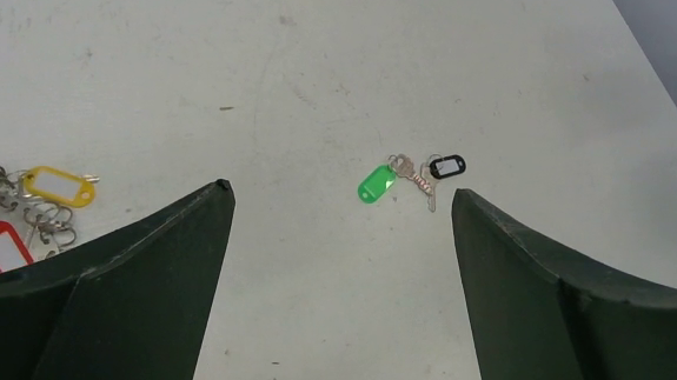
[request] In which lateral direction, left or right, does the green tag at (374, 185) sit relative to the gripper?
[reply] right
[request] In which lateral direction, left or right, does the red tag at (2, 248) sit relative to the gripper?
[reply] left
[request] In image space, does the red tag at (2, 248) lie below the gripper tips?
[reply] yes
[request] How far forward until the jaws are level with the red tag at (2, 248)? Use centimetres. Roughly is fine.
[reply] 6
